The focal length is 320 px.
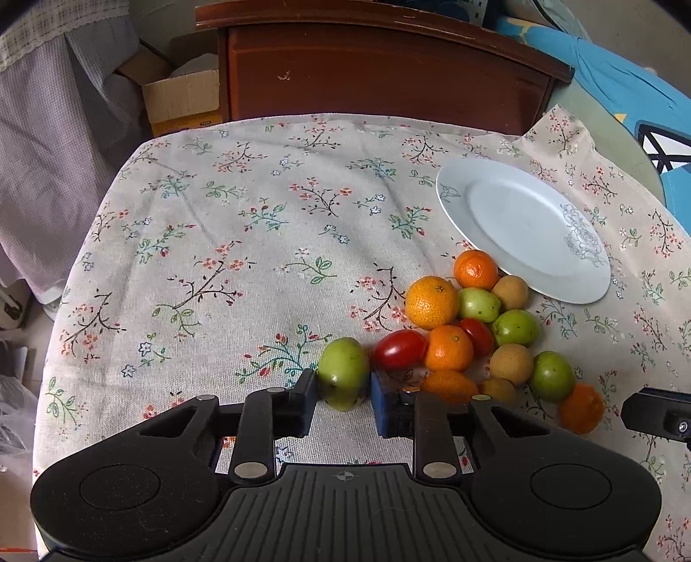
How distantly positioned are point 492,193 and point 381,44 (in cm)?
20.7

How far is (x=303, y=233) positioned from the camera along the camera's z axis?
0.768 ft

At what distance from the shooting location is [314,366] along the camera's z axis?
0.172 metres

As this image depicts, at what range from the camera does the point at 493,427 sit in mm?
73

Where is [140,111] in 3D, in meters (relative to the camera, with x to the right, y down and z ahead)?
(-0.318, -0.288, 0.361)

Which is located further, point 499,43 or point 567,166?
point 567,166

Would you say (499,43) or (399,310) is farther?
(499,43)

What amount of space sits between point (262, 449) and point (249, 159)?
0.299 metres

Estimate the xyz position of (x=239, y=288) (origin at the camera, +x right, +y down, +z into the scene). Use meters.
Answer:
(-0.069, -0.006, 0.199)

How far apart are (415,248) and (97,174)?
455mm

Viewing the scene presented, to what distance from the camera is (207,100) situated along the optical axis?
0.387m

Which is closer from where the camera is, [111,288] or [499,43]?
[111,288]

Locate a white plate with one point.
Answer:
(518,225)

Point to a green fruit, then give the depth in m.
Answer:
(343, 368), 0.143 m

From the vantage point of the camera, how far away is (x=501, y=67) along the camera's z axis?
30.3 centimetres

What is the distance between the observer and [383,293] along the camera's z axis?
20.8 centimetres

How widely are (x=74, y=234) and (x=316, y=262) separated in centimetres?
45.5

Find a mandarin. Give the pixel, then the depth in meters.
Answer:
[580,409], 0.146 meters

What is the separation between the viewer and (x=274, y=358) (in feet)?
0.565

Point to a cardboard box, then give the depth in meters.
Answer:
(186, 100), 0.374 meters

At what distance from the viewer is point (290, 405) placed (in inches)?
4.24

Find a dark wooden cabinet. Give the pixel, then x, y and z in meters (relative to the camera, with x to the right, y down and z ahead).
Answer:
(380,73), at (0.041, -0.261, 0.307)
